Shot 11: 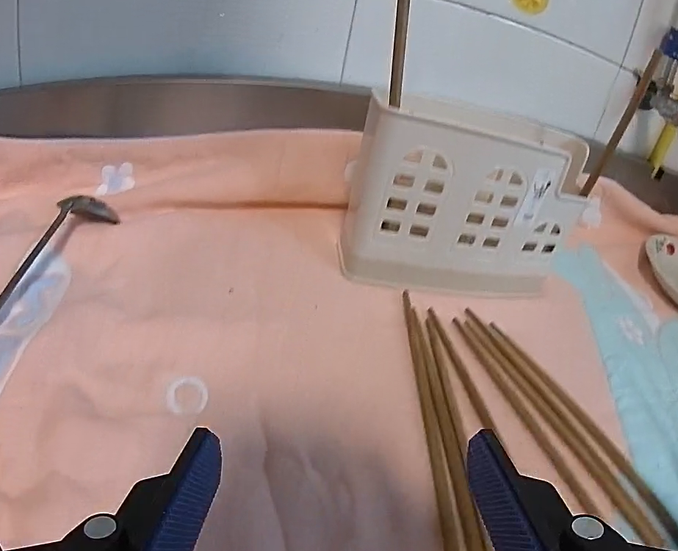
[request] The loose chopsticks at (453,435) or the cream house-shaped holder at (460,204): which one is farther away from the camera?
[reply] the cream house-shaped holder
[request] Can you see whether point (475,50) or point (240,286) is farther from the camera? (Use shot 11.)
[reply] point (475,50)
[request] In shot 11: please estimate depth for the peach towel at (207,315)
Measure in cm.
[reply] about 30.2 centimetres
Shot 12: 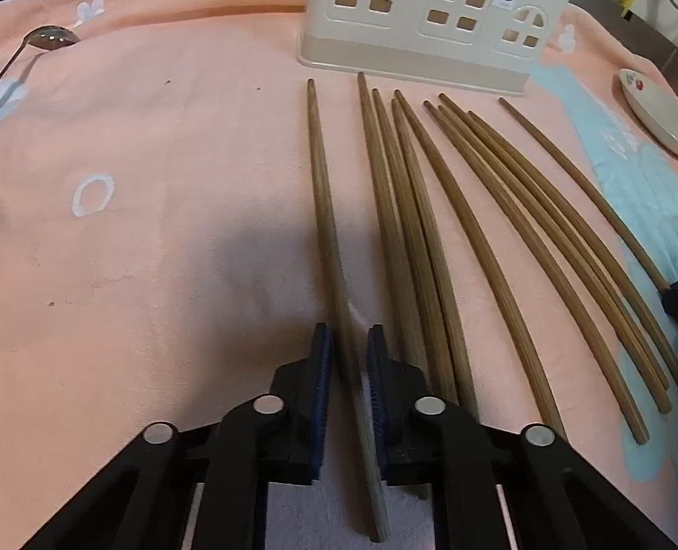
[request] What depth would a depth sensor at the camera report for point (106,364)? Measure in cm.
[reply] about 11.0 centimetres
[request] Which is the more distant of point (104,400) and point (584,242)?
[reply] point (584,242)
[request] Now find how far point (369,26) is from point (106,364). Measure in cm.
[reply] about 23.7 centimetres
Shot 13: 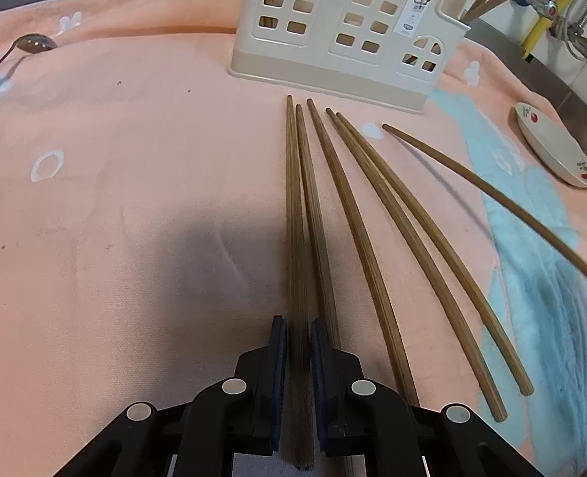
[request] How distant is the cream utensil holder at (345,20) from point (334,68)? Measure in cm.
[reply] about 4.5 centimetres
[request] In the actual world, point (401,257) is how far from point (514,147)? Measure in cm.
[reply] about 30.8 centimetres
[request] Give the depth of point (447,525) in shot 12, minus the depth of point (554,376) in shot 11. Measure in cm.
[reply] -27.2 centimetres
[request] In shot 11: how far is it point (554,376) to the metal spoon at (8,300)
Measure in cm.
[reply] about 41.5 centimetres
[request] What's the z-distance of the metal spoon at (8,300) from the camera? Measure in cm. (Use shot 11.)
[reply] about 26.3 centimetres
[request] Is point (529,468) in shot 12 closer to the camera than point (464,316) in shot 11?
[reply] yes
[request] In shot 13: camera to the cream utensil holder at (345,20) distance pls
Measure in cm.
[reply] about 19.1 centimetres
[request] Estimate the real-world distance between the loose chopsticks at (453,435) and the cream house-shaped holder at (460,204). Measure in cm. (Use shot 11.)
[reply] about 16.5 centimetres
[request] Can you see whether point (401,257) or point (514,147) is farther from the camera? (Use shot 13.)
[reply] point (514,147)
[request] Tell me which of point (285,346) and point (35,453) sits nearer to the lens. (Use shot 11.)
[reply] point (35,453)
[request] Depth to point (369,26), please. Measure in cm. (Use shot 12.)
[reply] about 19.3 centimetres
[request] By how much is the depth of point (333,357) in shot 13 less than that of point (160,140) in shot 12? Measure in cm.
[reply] 7.4 centimetres
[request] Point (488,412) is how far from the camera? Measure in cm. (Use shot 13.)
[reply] about 12.1 centimetres
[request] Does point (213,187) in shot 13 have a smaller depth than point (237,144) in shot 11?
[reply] yes
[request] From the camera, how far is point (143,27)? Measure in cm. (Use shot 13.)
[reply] about 24.7 centimetres
